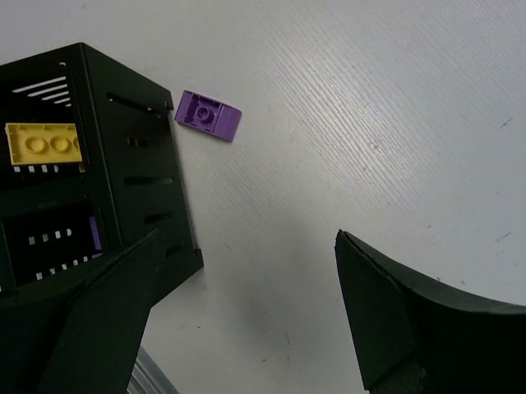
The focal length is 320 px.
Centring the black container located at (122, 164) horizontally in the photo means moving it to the right.
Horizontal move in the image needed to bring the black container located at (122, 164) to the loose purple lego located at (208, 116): right.
